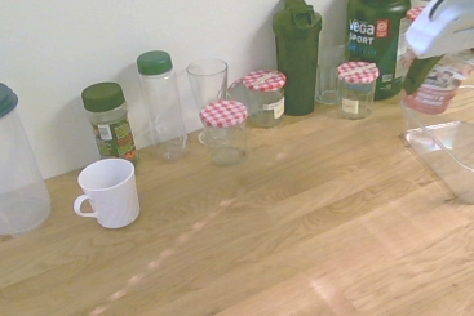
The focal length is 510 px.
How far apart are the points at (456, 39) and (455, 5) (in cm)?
5.0
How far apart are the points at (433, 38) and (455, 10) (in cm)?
3.9
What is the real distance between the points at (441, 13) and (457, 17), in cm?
2.1
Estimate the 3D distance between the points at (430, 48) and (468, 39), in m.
0.051
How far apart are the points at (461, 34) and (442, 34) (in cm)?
3.1
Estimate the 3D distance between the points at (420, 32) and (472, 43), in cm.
7.0
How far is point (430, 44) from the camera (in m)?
0.576
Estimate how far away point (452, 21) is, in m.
0.545
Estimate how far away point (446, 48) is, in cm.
59.0
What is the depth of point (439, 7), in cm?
55.5
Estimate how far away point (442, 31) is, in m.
0.558
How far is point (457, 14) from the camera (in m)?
0.539
